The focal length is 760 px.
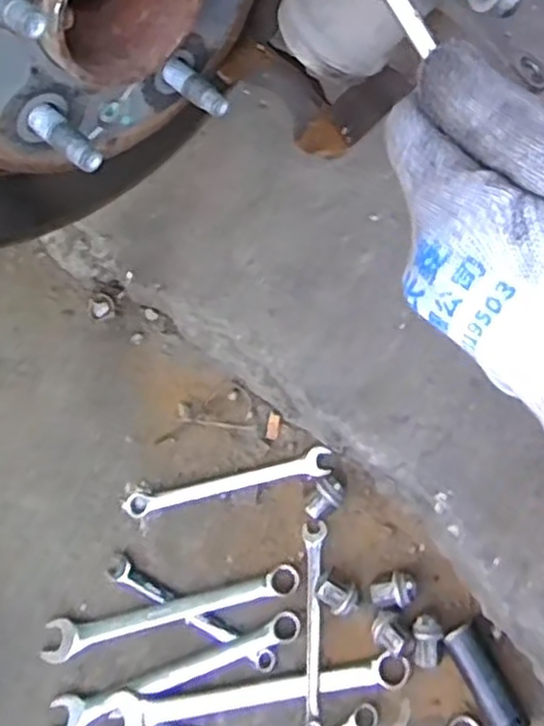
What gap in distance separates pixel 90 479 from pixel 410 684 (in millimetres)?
315

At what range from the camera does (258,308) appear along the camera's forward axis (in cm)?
67.8

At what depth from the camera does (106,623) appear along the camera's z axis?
65.9 centimetres

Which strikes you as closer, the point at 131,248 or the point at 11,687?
the point at 11,687

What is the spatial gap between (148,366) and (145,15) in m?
0.446

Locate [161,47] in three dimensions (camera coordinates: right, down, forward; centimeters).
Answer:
(-4.7, -13.3, 30.6)

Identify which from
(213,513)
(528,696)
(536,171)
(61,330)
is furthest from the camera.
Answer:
(61,330)

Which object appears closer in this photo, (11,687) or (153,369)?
(11,687)

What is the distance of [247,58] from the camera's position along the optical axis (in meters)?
0.376

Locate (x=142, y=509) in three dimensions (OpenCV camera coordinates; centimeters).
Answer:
(-10.7, 11.8, 68.2)

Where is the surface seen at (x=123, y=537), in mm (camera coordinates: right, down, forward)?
(-122, 140, 681)

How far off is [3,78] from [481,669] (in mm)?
535

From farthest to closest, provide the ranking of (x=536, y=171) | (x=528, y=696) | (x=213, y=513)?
(x=213, y=513) → (x=528, y=696) → (x=536, y=171)

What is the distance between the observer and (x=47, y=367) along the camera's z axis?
2.425ft

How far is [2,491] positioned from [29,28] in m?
0.542

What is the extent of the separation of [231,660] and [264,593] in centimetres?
5.4

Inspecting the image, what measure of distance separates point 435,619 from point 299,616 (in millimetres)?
108

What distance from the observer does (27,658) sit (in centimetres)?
65.2

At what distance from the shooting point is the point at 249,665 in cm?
63.7

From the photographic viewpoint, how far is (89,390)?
0.731m

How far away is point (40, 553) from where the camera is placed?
0.683m

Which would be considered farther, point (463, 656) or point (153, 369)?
point (153, 369)

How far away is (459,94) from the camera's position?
22.7 centimetres
